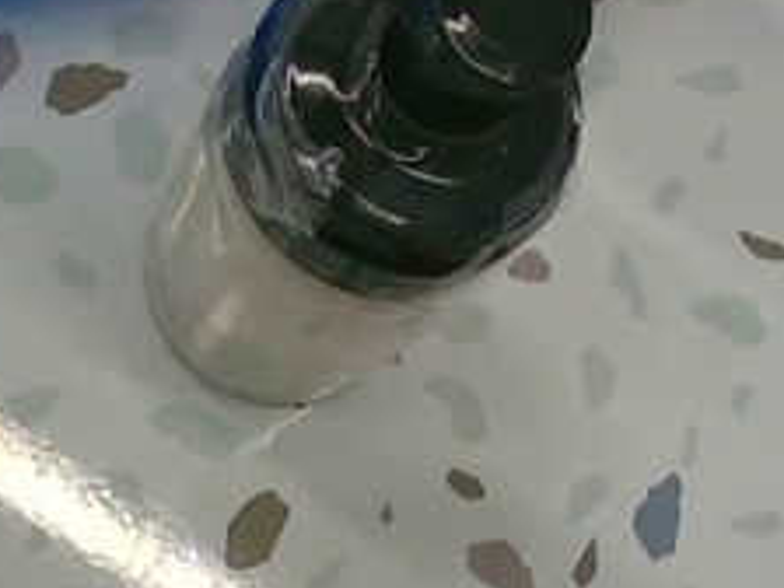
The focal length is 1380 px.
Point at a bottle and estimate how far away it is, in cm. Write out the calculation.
Pixel: (386, 141)
Opposite edges: (259, 26), (479, 275)
Size in the image = sqrt((479 - 259)^2 + (275 - 26)^2) = 332 px
Actual size: about 5.4 cm
Depth = focal length * actual size / size in the image = 1380 * 5.4 / 332 = 22.4 cm
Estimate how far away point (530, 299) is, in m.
0.343
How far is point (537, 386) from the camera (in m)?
0.340
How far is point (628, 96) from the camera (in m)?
0.354
